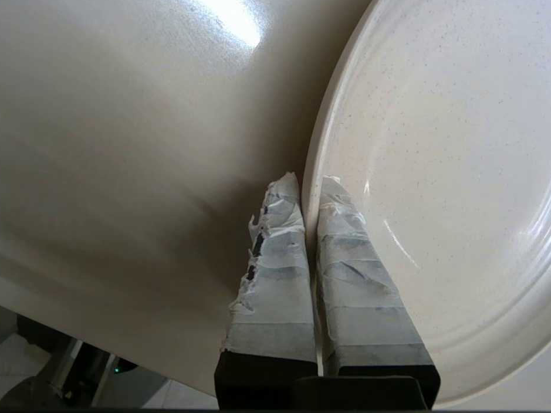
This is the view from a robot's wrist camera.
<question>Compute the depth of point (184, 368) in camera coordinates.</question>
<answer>About 15.1 centimetres from the camera.</answer>
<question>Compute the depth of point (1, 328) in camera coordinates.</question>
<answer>About 76.4 centimetres from the camera.</answer>
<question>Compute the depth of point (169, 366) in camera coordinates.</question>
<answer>About 14.8 centimetres from the camera.</answer>
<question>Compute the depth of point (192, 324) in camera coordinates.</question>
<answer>About 14.9 centimetres from the camera.</answer>
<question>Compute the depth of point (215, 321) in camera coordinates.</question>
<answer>About 15.1 centimetres from the camera.</answer>
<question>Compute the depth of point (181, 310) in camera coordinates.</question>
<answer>About 14.6 centimetres from the camera.</answer>
